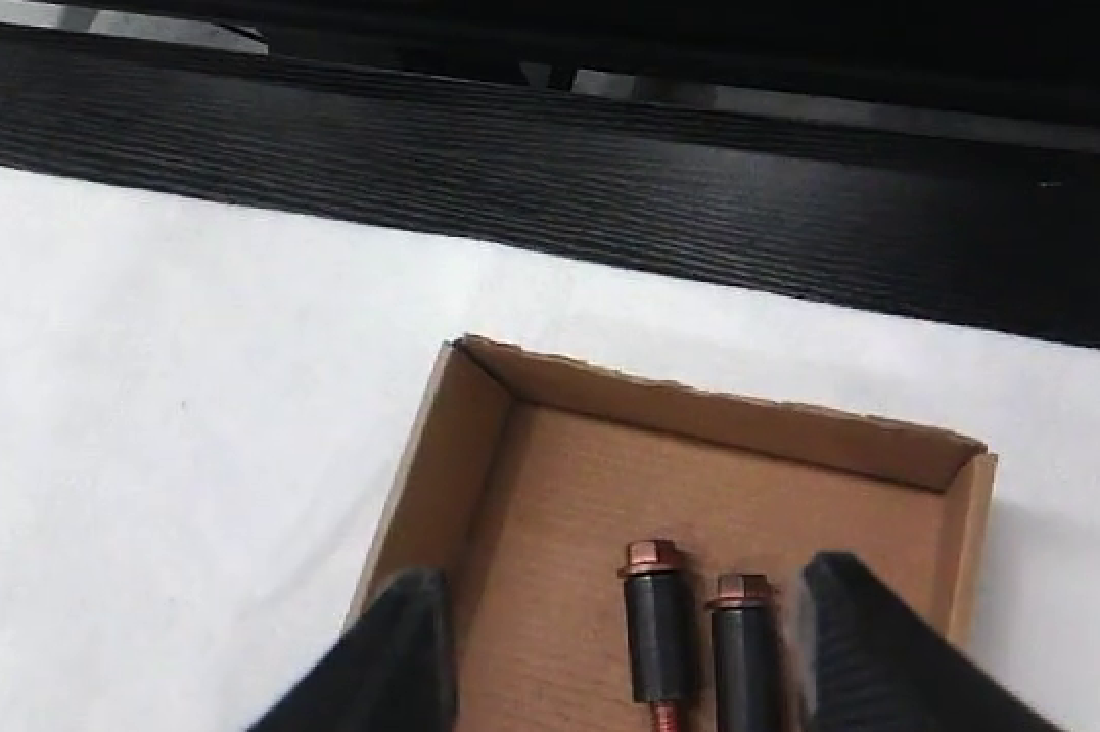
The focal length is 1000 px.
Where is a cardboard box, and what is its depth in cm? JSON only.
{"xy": [544, 461], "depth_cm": 32.7}
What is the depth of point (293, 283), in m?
0.376
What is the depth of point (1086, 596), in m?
0.280
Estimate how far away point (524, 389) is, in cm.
32.3
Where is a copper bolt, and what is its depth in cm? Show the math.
Location: (659, 608)
Endpoints: (632, 685), (695, 678)
Apparent size = sqrt((695 - 632)**2 + (685 - 678)**2) = 63 px
Actual size ~ 1.8 cm
Distance from the camera = focal length * actual size / apparent size = 1000 * 1.8 / 63 = 28.6 cm
